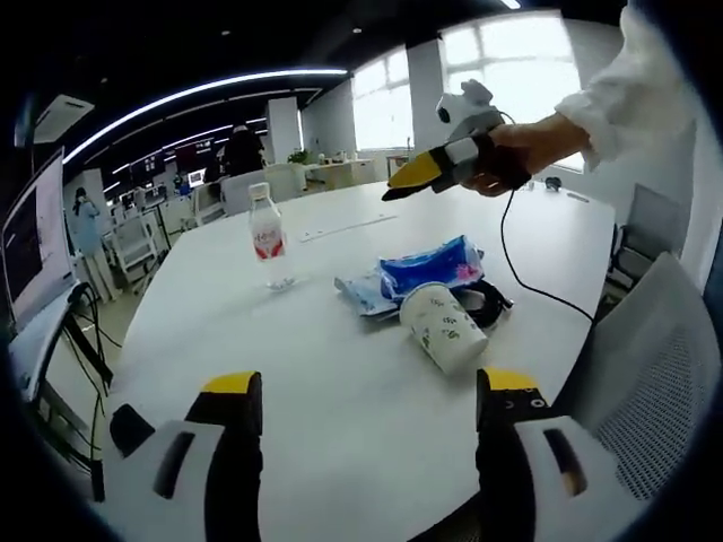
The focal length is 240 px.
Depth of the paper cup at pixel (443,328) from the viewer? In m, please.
Roughly 0.205 m.
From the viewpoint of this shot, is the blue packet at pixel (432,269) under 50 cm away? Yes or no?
Yes.
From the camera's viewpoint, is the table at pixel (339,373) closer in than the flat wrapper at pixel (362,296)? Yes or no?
Yes.
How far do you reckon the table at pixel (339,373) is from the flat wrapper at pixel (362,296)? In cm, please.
Roughly 11.6 cm.
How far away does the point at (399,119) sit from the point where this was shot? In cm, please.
Roughly 325.5 cm.
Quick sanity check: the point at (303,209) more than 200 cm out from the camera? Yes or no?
No.
